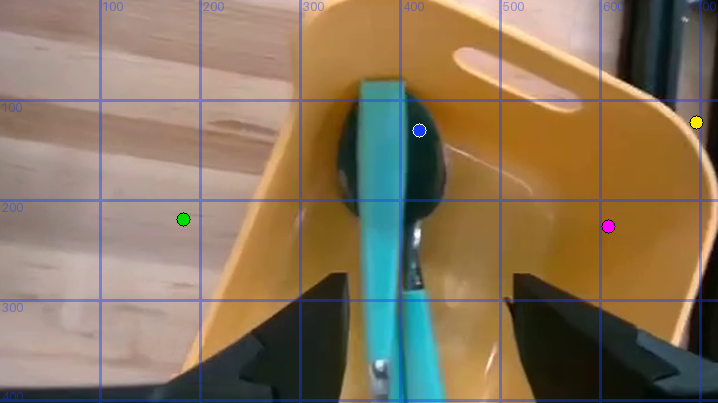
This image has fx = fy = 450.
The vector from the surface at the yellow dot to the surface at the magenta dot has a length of 3.9 inches.
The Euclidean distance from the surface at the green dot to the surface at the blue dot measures 4.3 inches.
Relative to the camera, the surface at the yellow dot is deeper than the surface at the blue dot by 1.8 inches.
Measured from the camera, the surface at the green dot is 8.0 inches away.
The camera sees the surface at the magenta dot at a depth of 7.0 inches.
